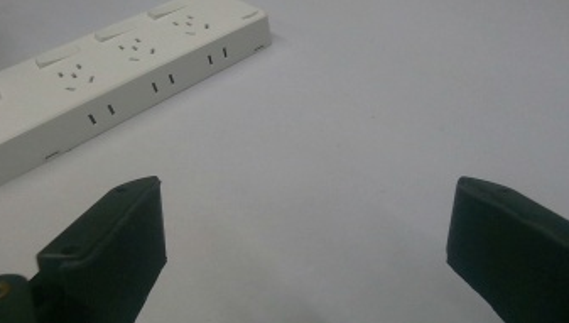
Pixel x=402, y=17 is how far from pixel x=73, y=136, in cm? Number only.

25.5

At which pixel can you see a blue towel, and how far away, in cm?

can't see any blue towel

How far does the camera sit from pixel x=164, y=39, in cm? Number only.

25.5

